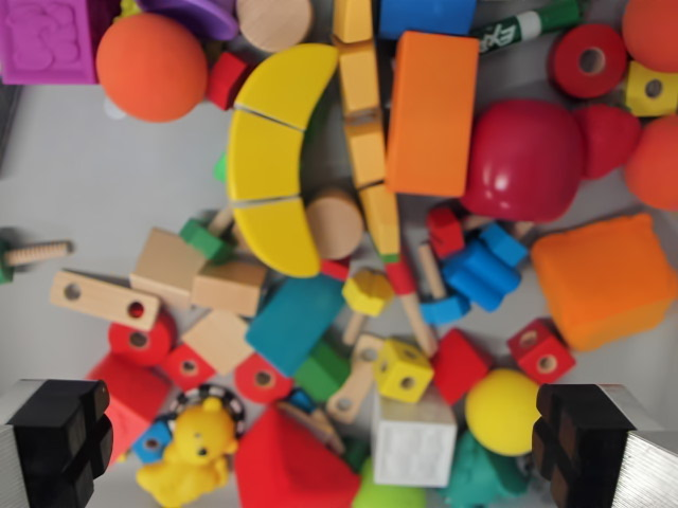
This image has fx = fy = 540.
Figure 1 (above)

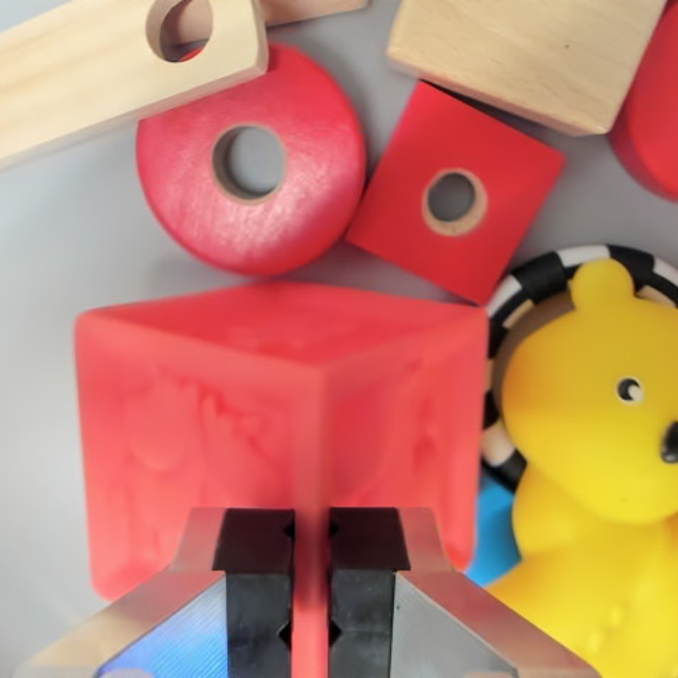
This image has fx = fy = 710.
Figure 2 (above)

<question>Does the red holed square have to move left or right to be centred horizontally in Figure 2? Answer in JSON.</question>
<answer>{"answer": "left"}</answer>
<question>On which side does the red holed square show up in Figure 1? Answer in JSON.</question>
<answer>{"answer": "right"}</answer>
